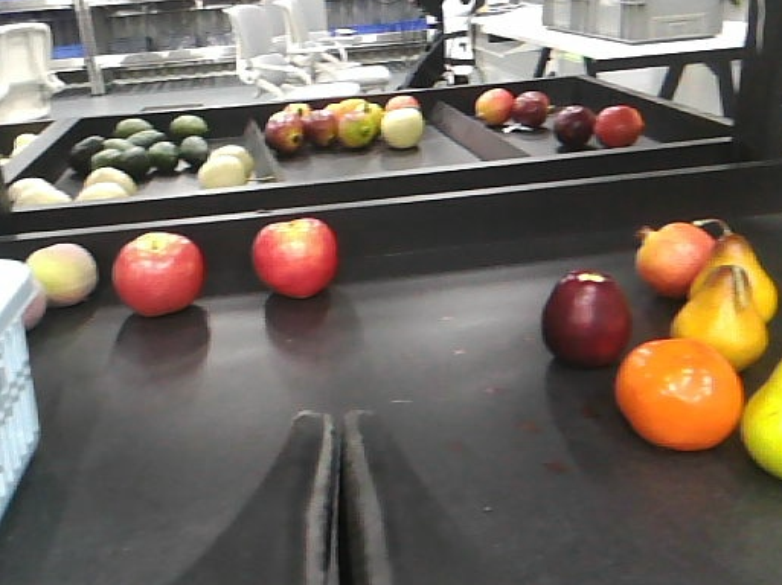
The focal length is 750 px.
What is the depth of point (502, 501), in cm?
51.8
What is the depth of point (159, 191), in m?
1.32
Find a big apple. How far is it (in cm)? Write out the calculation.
Location: (159, 270)
Edge pixels: (113, 284), (203, 261)
Size in pixels = √((203 - 113)² + (284 - 261)²) = 93 px
Physical size ≈ 10.0 cm
Distance from the camera = focal length · physical size / size in pixels = 750 · 10.0 / 93 = 80.6 cm
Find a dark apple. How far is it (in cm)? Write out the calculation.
Location: (586, 323)
Edge pixels: (586, 270), (586, 366)
Size in pixels = 366 - 270 = 96 px
Physical size ≈ 8.4 cm
Distance from the camera = focal length · physical size / size in pixels = 750 · 8.4 / 96 = 65.6 cm
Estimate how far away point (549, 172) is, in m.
1.07
